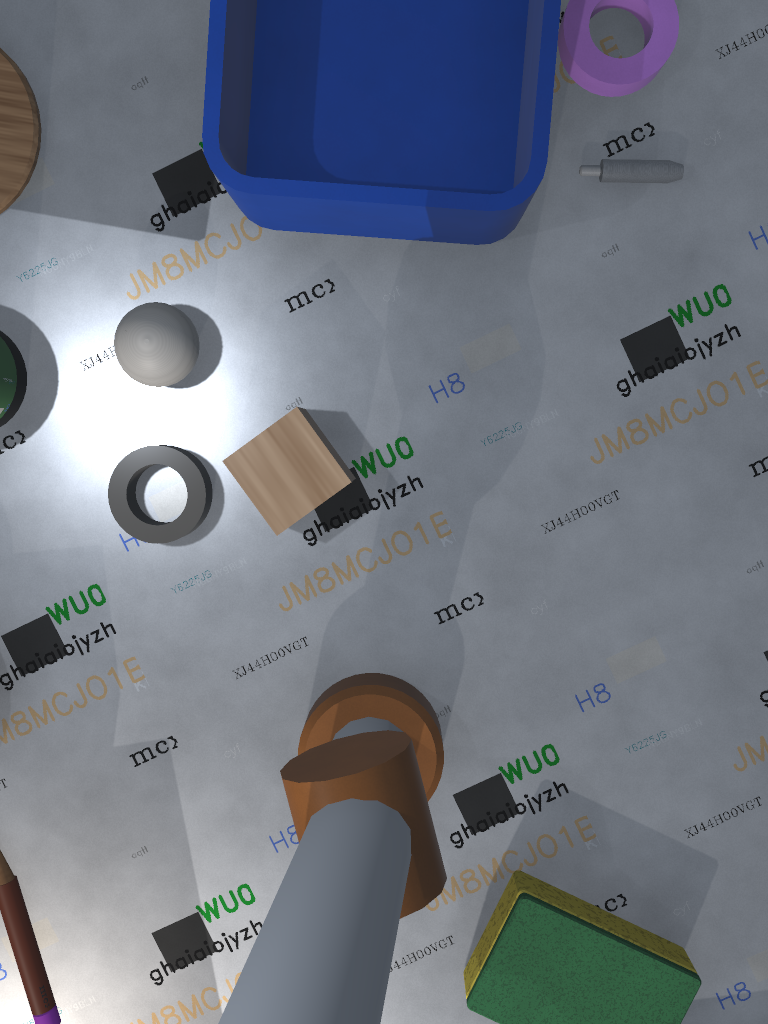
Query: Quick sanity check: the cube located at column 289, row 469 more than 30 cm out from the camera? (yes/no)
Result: yes
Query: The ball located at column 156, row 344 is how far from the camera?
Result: 51 cm
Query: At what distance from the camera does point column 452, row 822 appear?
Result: 57 cm
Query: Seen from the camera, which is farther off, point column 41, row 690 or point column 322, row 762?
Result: point column 41, row 690
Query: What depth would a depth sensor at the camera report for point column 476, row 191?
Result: 54 cm
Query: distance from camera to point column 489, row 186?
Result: 54 cm
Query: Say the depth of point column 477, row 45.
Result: 53 cm
